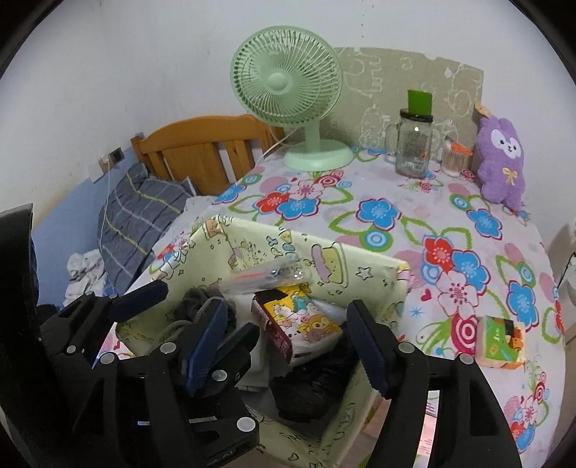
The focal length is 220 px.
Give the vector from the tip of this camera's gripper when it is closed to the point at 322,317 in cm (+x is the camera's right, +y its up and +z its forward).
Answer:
(3.0, -2.3, 5.0)

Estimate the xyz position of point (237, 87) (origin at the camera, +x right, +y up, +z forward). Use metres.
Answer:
(-0.097, 0.320, 0.355)

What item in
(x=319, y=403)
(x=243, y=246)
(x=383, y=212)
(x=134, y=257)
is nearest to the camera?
(x=319, y=403)

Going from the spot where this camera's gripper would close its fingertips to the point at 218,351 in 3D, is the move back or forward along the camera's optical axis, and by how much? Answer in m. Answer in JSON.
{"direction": "back", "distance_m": 0.032}

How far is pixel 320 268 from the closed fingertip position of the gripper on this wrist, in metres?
0.069

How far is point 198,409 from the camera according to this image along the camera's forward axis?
6.4 centimetres

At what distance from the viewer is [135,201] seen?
2.759 feet

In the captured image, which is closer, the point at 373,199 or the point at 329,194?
the point at 373,199

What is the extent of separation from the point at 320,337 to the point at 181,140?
3.091 feet

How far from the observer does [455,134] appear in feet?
1.238

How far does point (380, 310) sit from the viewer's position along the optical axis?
6.43 inches

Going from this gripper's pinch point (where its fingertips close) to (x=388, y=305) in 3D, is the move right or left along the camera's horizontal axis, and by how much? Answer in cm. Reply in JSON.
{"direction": "right", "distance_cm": 6.8}

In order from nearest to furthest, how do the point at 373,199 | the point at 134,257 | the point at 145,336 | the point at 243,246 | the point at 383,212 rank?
the point at 145,336 < the point at 243,246 < the point at 383,212 < the point at 373,199 < the point at 134,257

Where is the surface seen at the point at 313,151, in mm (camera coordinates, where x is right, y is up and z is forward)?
(64, 228, 493)

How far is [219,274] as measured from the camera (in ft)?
0.798

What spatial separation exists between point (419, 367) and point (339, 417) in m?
0.077

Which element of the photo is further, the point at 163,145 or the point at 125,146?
the point at 125,146

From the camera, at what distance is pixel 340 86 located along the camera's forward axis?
30.6cm

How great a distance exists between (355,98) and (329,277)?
1.656ft

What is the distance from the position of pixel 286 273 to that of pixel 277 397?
4.32 inches

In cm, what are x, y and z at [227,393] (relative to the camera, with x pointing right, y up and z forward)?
(-2.4, -6.0, 7.5)

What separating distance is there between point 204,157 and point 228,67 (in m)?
0.391

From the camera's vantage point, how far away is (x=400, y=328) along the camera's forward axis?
0.203m

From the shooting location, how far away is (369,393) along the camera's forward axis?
9.2 cm

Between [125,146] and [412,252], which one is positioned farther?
[125,146]

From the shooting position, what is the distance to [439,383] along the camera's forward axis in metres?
0.059
